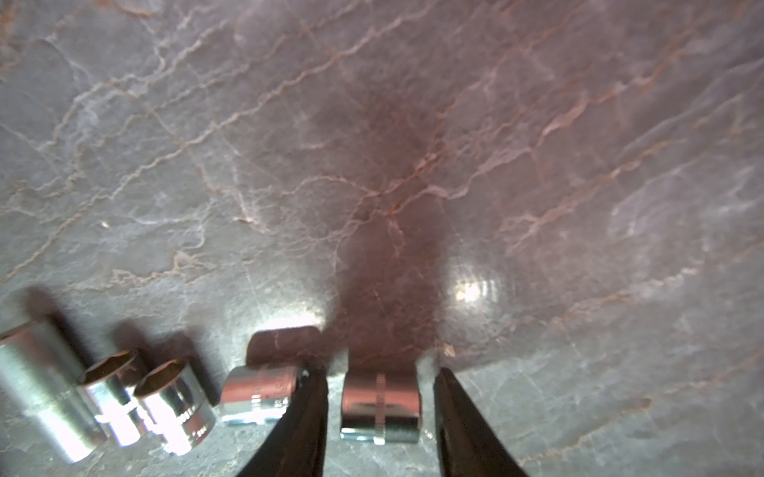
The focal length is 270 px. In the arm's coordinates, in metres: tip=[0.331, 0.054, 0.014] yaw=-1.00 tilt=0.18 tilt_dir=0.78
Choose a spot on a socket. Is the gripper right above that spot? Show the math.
Socket: pixel (379, 406)
Going straight down, the gripper lands at: (378, 388)
Gap right in the image ≈ 0.001 m
Gap up in the image ≈ 0.003 m
Image right, in the arm's axes = (cos(yaw), sin(yaw)) = (cos(-1.00), sin(-1.00)) = (0.540, -0.841)
Image up, in the arm's axes = (-sin(yaw), cos(yaw)) = (0.841, 0.540)
Move = gap right × image right + gap up × image up = 0.001 × (0.540, -0.841) + 0.003 × (0.841, 0.540) = (0.003, 0.001) m
Target = tip + move = (0.331, 0.054) + (0.003, 0.001) = (0.334, 0.055) m
Distance to move = √(0.003² + 0.001²) = 0.003 m
Lined up (within 0.02 m)? 0.003 < 0.02, so yes
